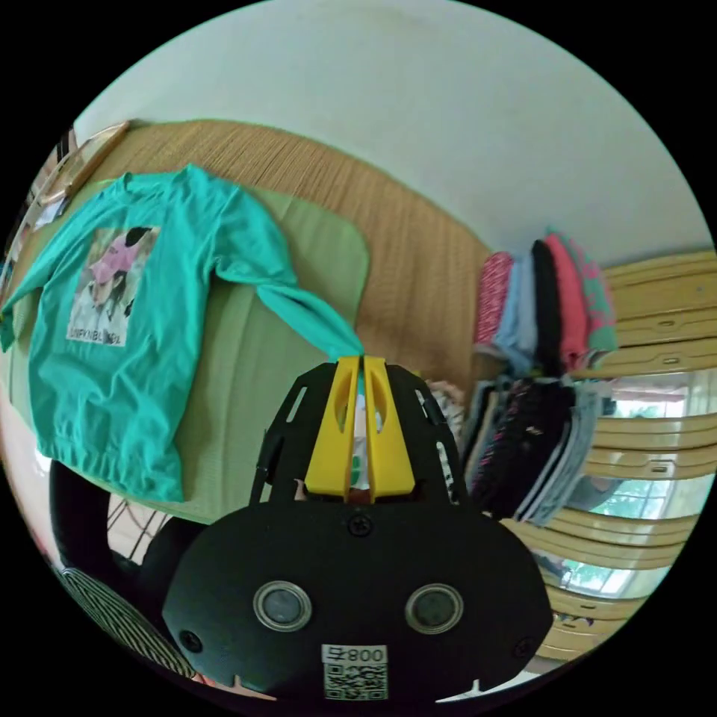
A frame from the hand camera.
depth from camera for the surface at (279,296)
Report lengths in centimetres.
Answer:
approx. 44.0 cm
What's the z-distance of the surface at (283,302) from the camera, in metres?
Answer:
approx. 0.435 m
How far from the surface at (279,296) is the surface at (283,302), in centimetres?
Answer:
approx. 2.1 cm
